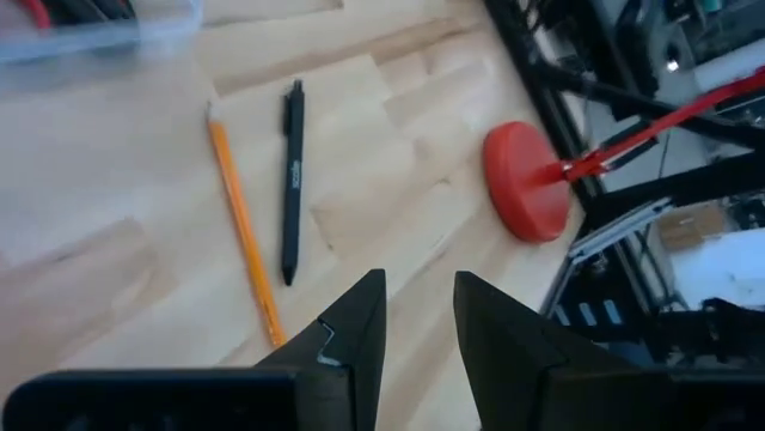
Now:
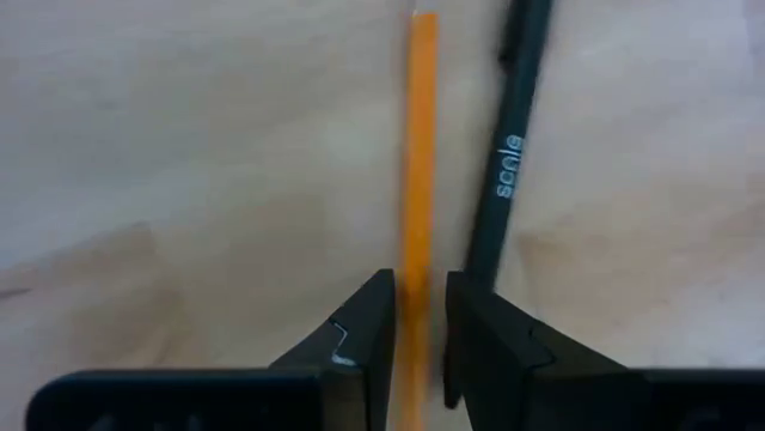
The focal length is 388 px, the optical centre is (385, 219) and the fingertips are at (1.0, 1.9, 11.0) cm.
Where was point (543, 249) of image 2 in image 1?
[321, 212]
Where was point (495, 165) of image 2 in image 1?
[290, 175]
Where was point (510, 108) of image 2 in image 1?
[292, 152]
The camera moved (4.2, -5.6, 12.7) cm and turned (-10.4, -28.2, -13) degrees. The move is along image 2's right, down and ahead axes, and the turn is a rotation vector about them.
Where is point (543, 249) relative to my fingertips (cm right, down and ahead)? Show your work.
In image 1: (321, 212)
Lens distortion: small
With the camera's turn undone = (321, 212) rotated by (10.4, 28.2, 13) degrees = (529, 145)
Shift in y = 145 - 249 = -104 px
Pixels from centre = 145 - 219 = -74 px
Depth = (focal length × move down - pixels from centre × move ahead) / shift = (388 × (-5.6) - (-74) × 12.7) / (-104) = (-2172.8 - (-939.8)) / (-104) = -1233 / (-104) = 11.9 cm
Right of the camera = (x - centre x) × depth / focal length = (543 - 385) × 11.9 / 388 = 4.8 cm
Down from the camera = (y - centre y) × depth / focal length = (249 - 219) × 11.9 / 388 = 0.9 cm
Offset = (right, down, depth) - fingertips = (4.8, 0.9, 11.9) - (1.0, 1.9, 11.0) = (3.8, -1.0, 0.9) cm
Between the fingers? maybe
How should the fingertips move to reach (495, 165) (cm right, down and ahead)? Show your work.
In image 1: (290, 175)
Lens distortion: small
With the camera's turn undone = (290, 175) rotated by (10.4, 28.2, 13) degrees = (506, 101)
Shift in y = 101 - 165 = -64 px
Pixels from centre = 101 - 219 = -118 px
Depth = (focal length × move down - pixels from centre × move ahead) / shift = (388 × (-5.6) - (-118) × 12.7) / (-64) = (-2172.8 - (-1498.6)) / (-64) = -674.2 / (-64) = 10.5 cm
Right of the camera = (x - centre x) × depth / focal length = (495 - 385) × 10.5 / 388 = 3.0 cm
Down from the camera = (y - centre y) × depth / focal length = (165 - 219) × 10.5 / 388 = -1.5 cm
Offset = (right, down, depth) - fingertips = (3.0, -1.5, 10.5) - (1.0, 1.9, 11.0) = (2.0, -3.4, -0.5) cm
Between the fingers? no
